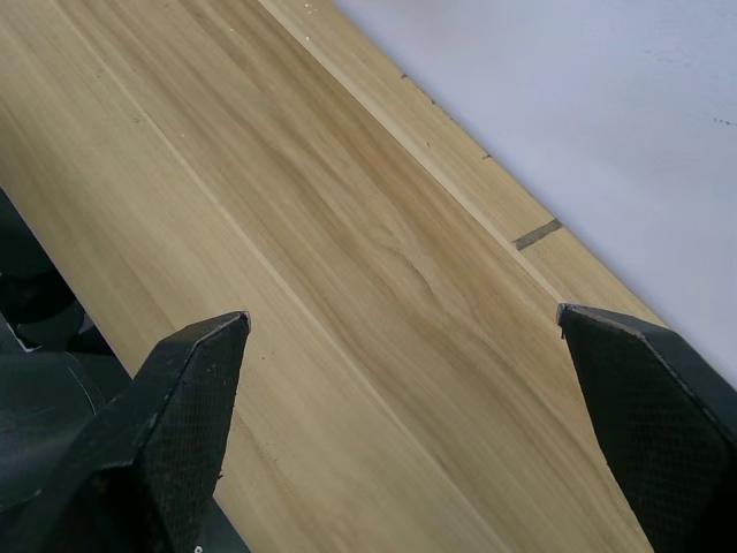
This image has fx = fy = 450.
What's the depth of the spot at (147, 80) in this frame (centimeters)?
I'd estimate 32.0 cm.
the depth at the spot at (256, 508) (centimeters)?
The camera is 21.6 cm from the spot at (256, 508).
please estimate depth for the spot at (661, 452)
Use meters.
It's roughly 0.068 m from the lens.
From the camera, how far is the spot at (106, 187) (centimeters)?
Roughly 27.7 cm.
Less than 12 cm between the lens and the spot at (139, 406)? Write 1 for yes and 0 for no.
1
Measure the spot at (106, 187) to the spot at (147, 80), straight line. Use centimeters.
About 9.6 cm, straight-line.
